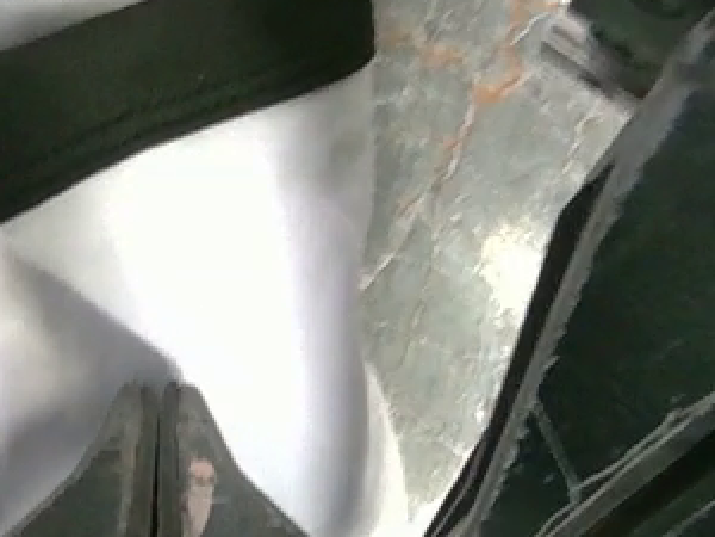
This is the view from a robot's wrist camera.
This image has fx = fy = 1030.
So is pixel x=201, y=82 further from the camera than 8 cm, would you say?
yes
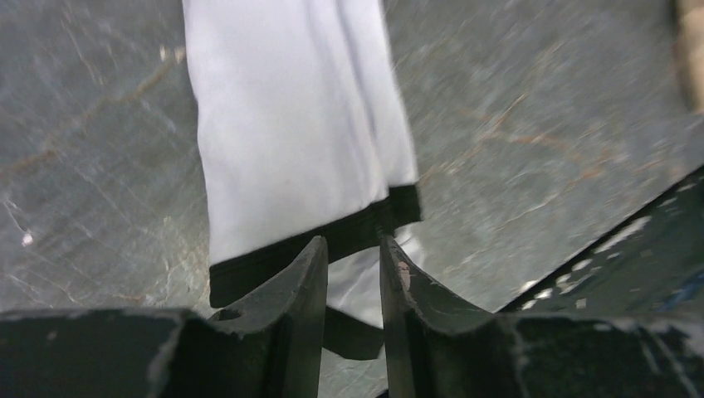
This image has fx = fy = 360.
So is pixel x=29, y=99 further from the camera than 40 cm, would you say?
no
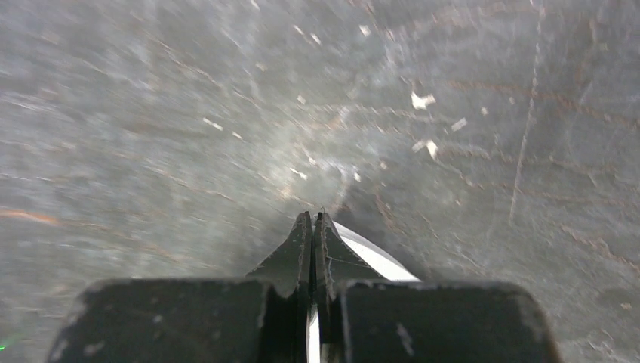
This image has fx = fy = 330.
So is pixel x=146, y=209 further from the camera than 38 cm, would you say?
no
